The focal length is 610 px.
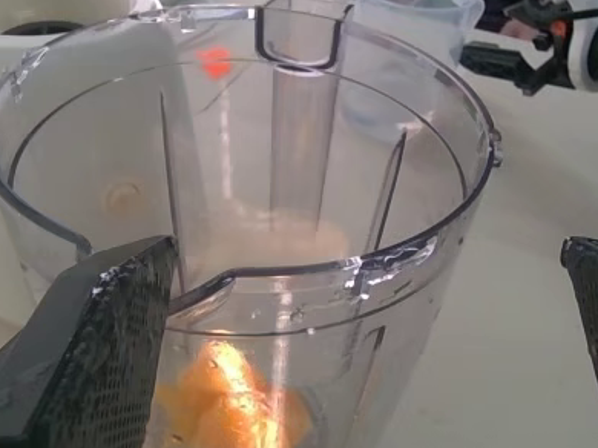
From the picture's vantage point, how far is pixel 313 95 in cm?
21.5

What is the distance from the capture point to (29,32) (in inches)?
11.18

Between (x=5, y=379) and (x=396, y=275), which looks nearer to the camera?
(x=5, y=379)

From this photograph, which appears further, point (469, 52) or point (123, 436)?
point (469, 52)

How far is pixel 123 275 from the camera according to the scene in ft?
0.256

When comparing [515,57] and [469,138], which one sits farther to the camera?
[515,57]

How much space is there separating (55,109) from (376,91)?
0.099m

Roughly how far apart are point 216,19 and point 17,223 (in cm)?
11.5

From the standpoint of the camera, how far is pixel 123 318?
0.077 m

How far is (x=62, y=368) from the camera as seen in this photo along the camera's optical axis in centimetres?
6.1

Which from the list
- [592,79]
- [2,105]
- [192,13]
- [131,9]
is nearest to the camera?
[2,105]

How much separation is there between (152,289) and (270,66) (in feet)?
0.457

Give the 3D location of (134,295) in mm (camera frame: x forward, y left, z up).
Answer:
(82, 22, -10)

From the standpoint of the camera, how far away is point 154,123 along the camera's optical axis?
21.2 centimetres

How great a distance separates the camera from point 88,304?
7.0cm

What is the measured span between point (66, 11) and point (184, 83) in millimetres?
125

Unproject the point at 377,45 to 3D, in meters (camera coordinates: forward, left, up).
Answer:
(0.196, -0.026, 0.058)

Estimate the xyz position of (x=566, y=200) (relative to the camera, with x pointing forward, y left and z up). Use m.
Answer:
(0.441, -0.197, 0.017)

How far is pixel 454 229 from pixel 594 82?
0.369 meters

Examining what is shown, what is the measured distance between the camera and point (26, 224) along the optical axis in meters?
0.113

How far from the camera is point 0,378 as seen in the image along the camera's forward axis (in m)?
0.062

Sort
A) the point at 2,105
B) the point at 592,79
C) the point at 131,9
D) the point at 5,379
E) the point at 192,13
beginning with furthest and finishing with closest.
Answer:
the point at 592,79 > the point at 131,9 > the point at 192,13 > the point at 2,105 > the point at 5,379
